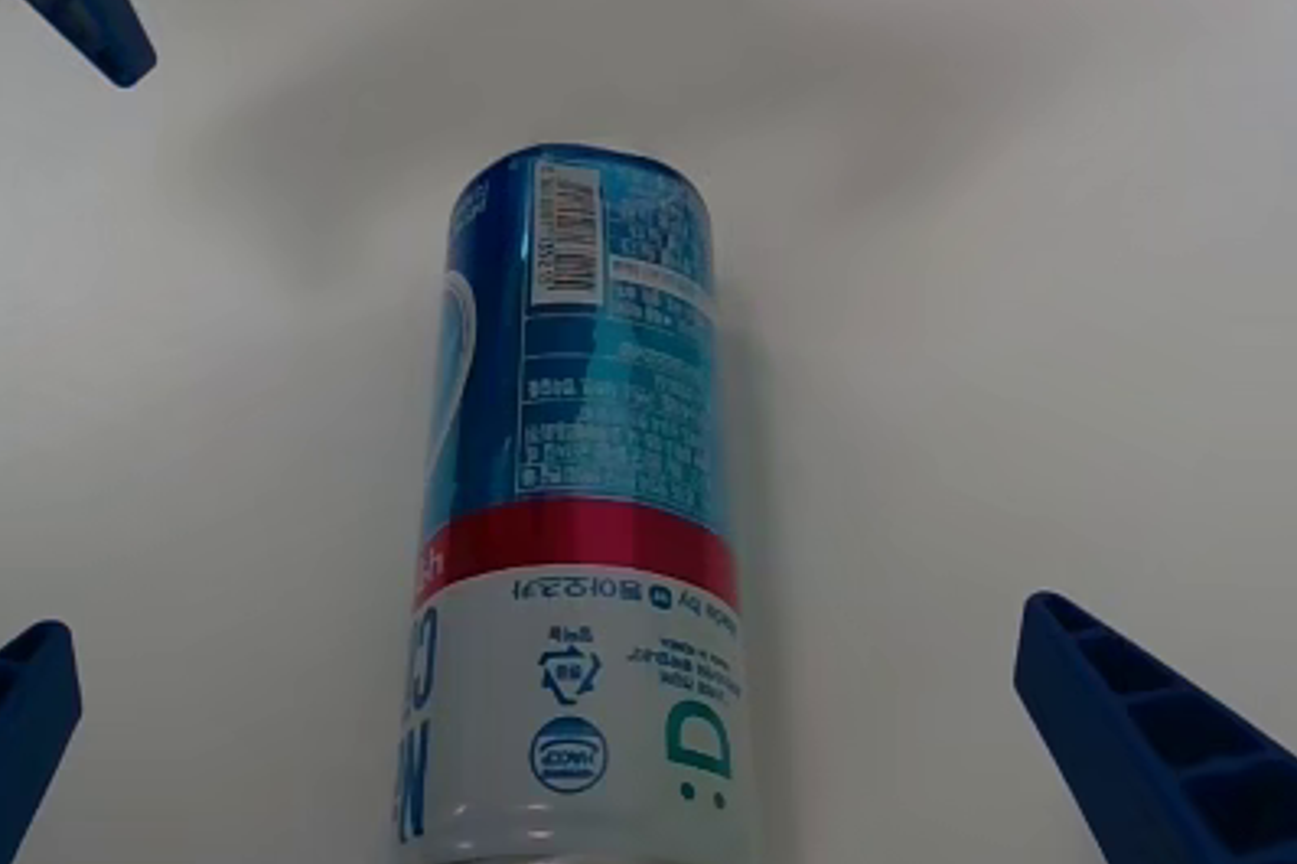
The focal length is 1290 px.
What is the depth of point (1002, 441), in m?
0.248
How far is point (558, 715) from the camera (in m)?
0.172
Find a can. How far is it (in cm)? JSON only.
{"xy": [571, 699], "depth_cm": 17.4}
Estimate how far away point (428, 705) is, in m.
0.183
